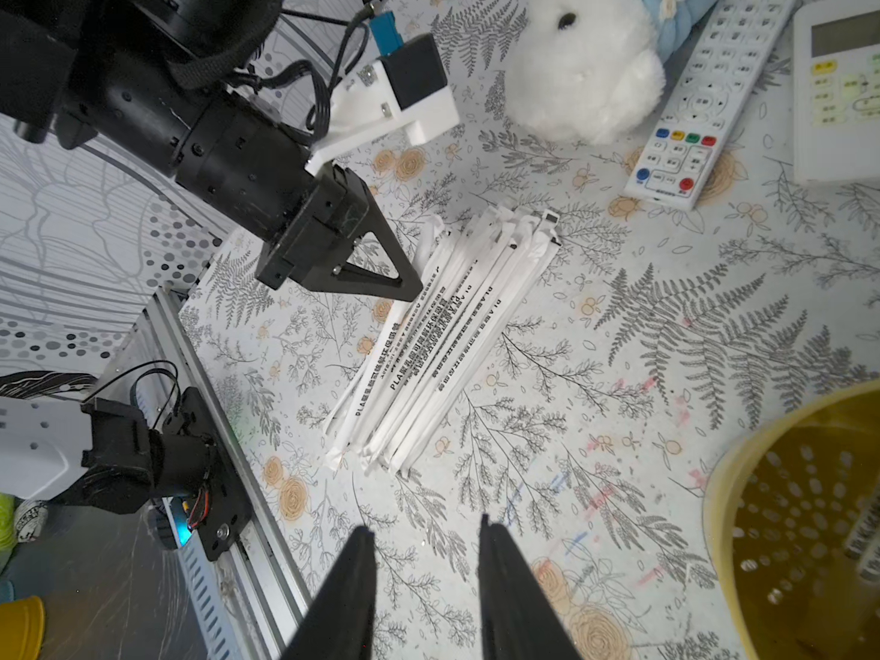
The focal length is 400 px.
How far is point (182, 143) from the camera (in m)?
0.197
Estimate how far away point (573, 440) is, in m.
0.296
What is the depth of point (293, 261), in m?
0.223
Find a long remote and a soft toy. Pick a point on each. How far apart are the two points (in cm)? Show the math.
Long remote: at (751, 14), depth ≈ 29.2 cm
Soft toy: at (615, 9), depth ≈ 27.1 cm
Offset across the image ≈ 10.9 cm
Depth offset = 29.2 − 27.1 = 2.1 cm
Straight-line distance = √(offset across the image² + depth offset²) = √(10.9² + 2.1²) = 11.1 cm
